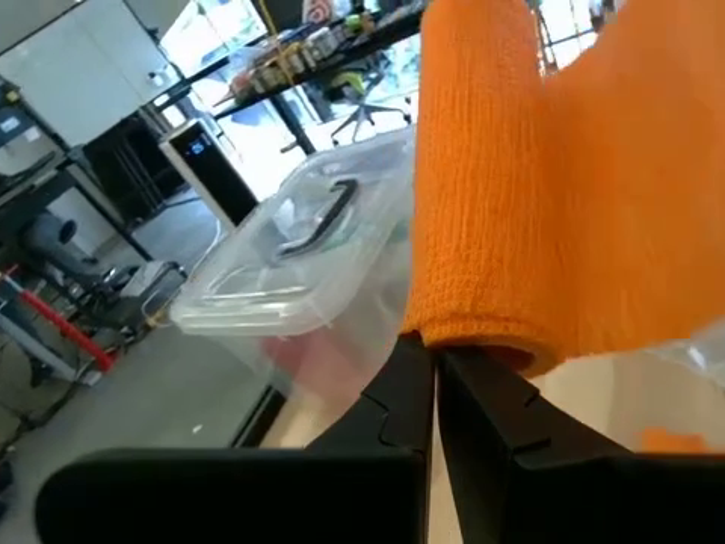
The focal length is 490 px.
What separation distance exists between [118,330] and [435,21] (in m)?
3.609

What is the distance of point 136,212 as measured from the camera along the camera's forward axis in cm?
482.1

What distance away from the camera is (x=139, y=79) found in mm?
4523

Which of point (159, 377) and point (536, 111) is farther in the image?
point (159, 377)

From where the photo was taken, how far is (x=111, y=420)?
8.474 ft

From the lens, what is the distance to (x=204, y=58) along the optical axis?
14.681ft

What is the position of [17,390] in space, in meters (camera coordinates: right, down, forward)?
(-2.342, 0.808, 3.364)

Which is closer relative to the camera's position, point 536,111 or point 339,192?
point 536,111

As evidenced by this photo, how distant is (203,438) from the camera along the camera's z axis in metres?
2.049

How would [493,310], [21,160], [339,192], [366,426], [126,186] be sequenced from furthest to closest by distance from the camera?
[126,186]
[21,160]
[339,192]
[493,310]
[366,426]

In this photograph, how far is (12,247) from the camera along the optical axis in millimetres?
3151

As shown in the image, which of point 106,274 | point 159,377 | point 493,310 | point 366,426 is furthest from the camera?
point 106,274

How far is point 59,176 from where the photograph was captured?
3.098m

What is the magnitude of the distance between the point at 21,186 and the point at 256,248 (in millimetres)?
3189

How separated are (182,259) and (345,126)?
156.3 centimetres

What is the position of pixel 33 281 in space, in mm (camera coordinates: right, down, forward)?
(-2270, 70, 3433)

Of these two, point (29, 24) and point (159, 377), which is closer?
point (159, 377)

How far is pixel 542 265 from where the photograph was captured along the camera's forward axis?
0.345 ft

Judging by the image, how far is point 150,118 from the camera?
15.510ft

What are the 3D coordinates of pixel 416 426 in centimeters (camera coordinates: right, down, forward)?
(0.7, 2.1, 6.5)

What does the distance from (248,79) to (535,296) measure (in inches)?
104.30

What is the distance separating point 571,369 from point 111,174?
5.036 meters

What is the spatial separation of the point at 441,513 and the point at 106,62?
16.447 feet
